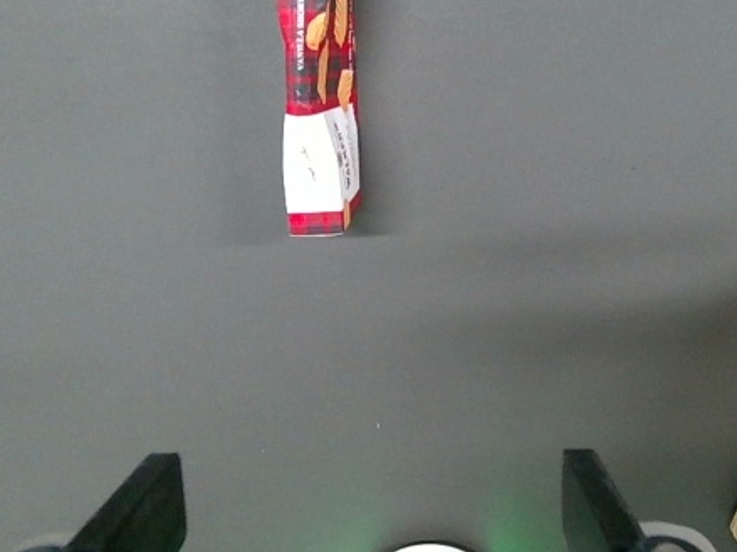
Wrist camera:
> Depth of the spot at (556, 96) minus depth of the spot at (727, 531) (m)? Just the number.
-0.134
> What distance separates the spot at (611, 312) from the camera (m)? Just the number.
0.596
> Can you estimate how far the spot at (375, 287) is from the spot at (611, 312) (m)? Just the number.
0.222
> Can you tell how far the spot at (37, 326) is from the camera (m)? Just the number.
0.642
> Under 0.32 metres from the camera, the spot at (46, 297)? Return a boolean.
false
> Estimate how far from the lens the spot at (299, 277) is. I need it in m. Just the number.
0.606
